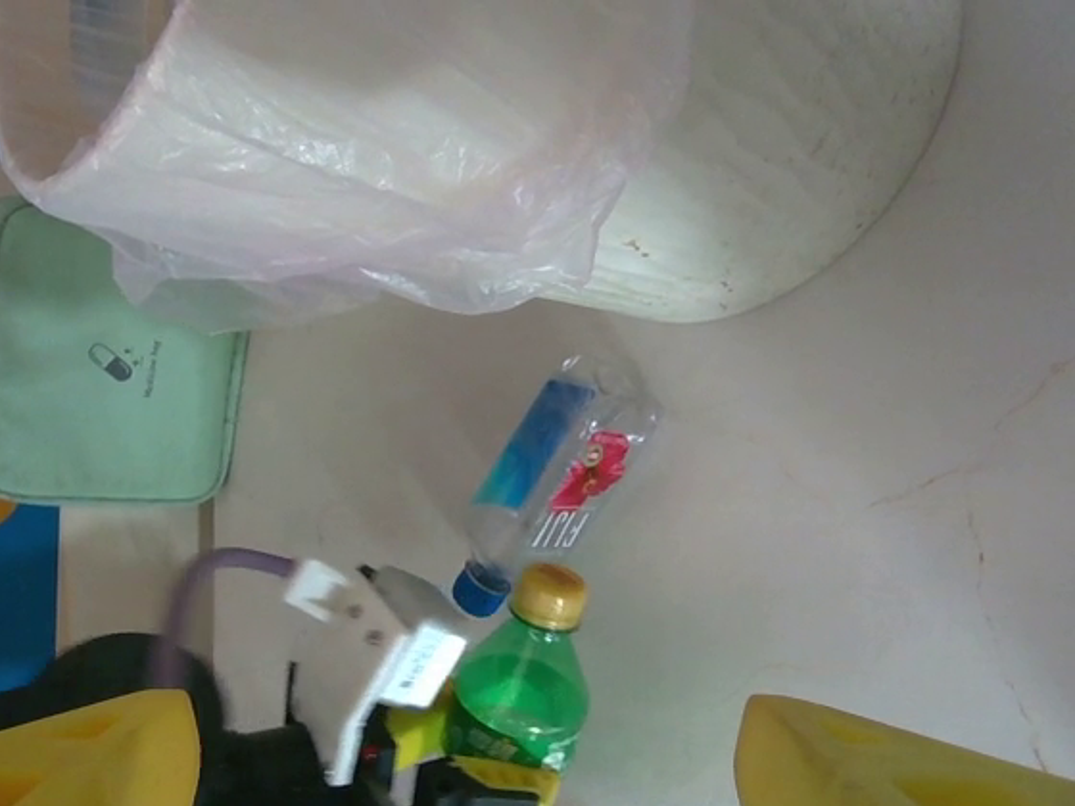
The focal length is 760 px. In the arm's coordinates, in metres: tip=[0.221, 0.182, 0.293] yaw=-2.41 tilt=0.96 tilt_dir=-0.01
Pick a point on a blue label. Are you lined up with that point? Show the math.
Blue label: pixel (540, 436)
Where the gripper would land if lowered vertically: (997, 609)
Gap right in the picture ≈ -0.184 m
Gap up in the picture ≈ 0.081 m
Picture right, in the arm's axes = (cos(yaw), sin(yaw)) = (cos(-2.41), sin(-2.41)) = (-0.744, -0.668)
Picture up, in the arm's axes = (-sin(yaw), cos(yaw)) = (0.668, -0.744)
Move = gap right × picture right + gap up × picture up = -0.184 × (-0.744, -0.668) + 0.081 × (0.668, -0.744) = (0.191, 0.063) m
New position = tip + move = (0.221, 0.182) + (0.191, 0.063) = (0.412, 0.245) m
Distance to move = √(0.191² + 0.063²) = 0.201 m
Lined up (within 0.02 m)? 0.201 ≥ 0.02, so no
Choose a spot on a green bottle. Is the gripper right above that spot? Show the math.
Green bottle: pixel (519, 711)
Where the gripper would land if lowered vertically: (997, 609)
Gap right in the picture ≈ -0.153 m
Gap up in the picture ≈ -0.046 m
Picture right, in the arm's axes = (cos(yaw), sin(yaw)) = (cos(-2.41), sin(-2.41)) = (-0.744, -0.668)
Picture up, in the arm's axes = (-sin(yaw), cos(yaw)) = (0.668, -0.744)
Move = gap right × picture right + gap up × picture up = -0.153 × (-0.744, -0.668) + (-0.046) × (0.668, -0.744) = (0.083, 0.136) m
New position = tip + move = (0.221, 0.182) + (0.083, 0.136) = (0.304, 0.318) m
Distance to move = √(0.083² + 0.136²) = 0.159 m
Lined up (within 0.02 m)? 0.159 ≥ 0.02, so no
